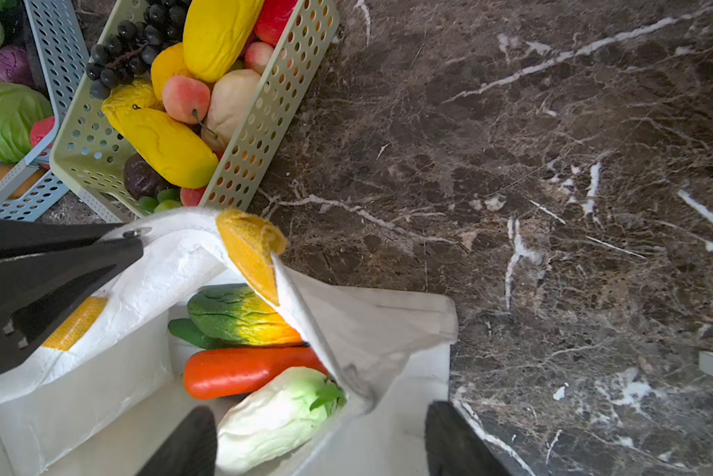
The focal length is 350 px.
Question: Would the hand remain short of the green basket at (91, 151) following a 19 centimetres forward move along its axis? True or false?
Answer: true

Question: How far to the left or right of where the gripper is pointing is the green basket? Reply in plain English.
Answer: 26.6 centimetres to the left or so.

